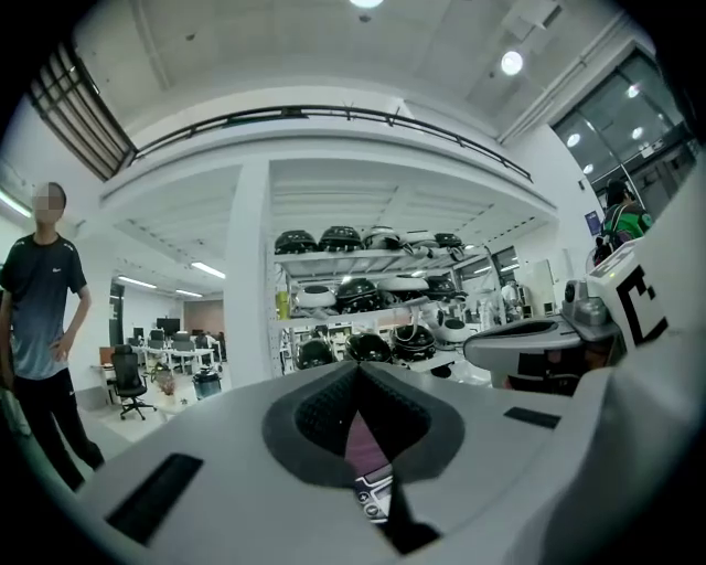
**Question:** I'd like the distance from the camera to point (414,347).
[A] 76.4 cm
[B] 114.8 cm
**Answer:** B

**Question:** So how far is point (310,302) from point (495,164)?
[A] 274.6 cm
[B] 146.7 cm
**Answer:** A

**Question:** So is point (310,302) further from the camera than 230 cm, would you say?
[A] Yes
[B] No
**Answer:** B

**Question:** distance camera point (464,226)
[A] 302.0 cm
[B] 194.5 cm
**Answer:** A

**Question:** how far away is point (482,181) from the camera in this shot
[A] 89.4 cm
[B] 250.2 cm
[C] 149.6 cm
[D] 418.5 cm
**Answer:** C

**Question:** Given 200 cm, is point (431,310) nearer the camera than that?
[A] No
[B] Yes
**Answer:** B

